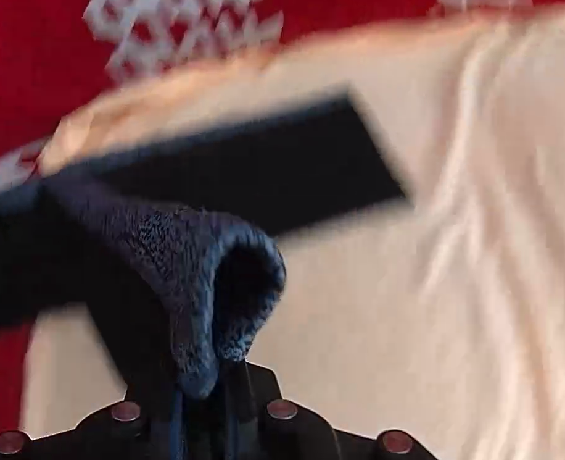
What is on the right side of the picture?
A wrinkled cream cloth
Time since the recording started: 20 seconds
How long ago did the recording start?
The recording started 20 seconds ago.
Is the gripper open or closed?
Closed on something
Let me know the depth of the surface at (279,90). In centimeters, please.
38.3
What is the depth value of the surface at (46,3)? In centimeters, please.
28.7
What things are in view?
A black gripper, a fuzzy dark blue piece of material, a flat black piece, a cream cloth and a red cloth with a white pattern.
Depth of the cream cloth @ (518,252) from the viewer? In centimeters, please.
28.5
